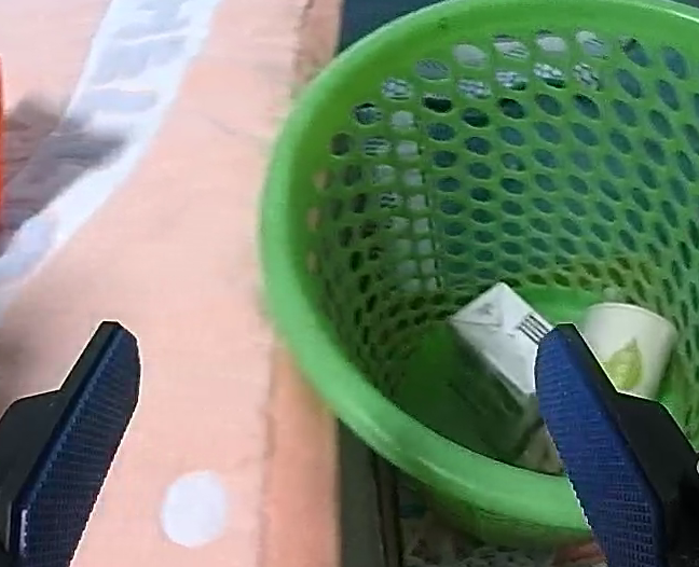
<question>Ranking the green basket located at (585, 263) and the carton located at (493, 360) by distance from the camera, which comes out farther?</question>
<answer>green basket</answer>
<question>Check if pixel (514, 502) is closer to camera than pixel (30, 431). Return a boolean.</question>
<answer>false</answer>
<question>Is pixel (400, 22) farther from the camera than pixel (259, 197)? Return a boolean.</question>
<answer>true</answer>
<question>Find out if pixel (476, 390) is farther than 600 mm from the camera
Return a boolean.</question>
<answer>false</answer>
